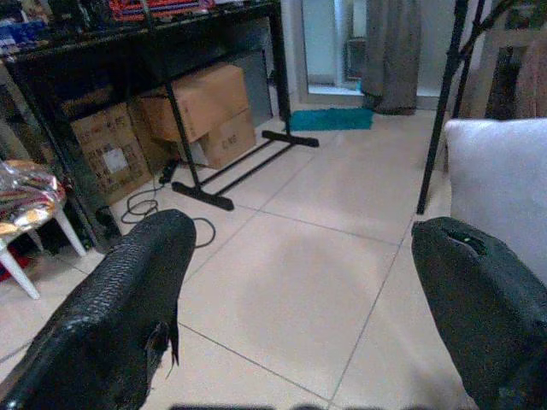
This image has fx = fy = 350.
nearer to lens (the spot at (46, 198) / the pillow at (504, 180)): pillow at (504, 180)
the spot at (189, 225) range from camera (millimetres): 94
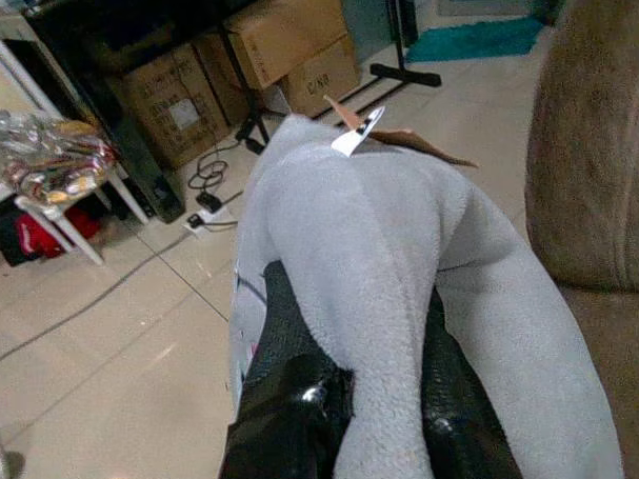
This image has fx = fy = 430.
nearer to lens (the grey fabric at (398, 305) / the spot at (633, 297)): grey fabric at (398, 305)
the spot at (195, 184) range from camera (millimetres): 1519
